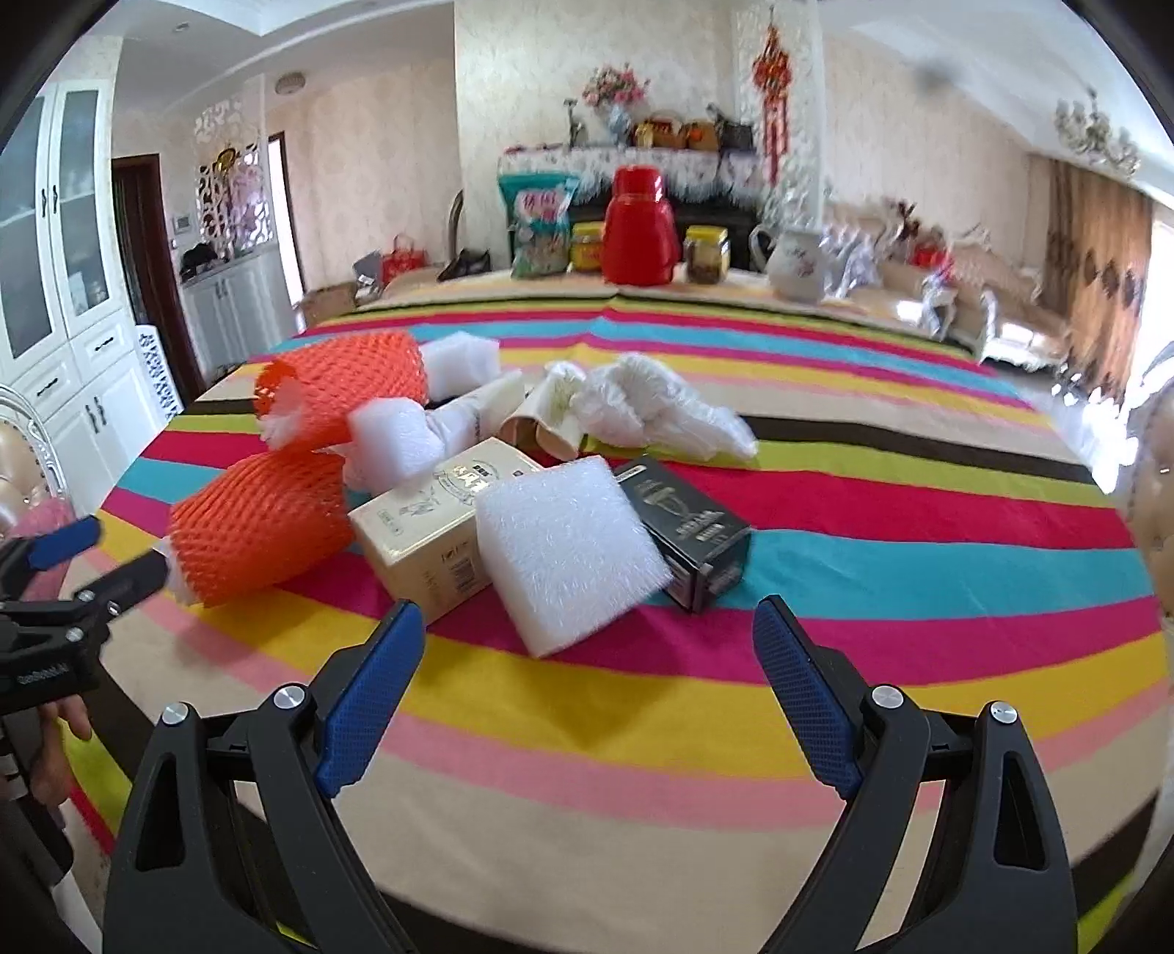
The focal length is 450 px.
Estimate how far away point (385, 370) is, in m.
0.259
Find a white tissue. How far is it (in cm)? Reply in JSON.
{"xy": [462, 362], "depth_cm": 42.0}
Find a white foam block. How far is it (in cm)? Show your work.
Location: (569, 555)
Edges: (524, 476), (606, 623)
Apparent size = sqrt((606 - 524)^2 + (623 - 476)^2) = 168 px
Real size: about 6.7 cm
Depth = focal length * real size / apparent size = 450 * 6.7 / 168 = 17.9 cm
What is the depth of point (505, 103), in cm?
194.9
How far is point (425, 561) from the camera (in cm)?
19.5
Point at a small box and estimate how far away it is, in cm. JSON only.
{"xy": [703, 541], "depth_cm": 20.1}
